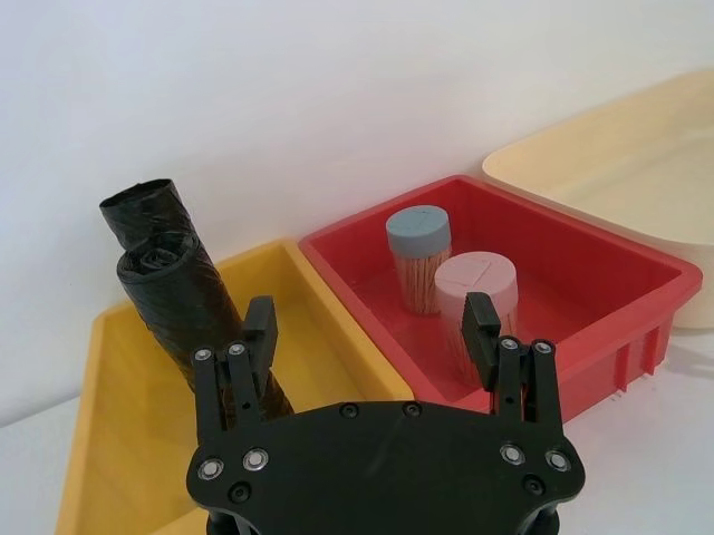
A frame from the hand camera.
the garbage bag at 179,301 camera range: 20.7 cm
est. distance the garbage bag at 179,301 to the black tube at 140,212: 10.6 cm
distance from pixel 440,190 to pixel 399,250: 12.2 cm
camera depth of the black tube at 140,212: 28.0 cm
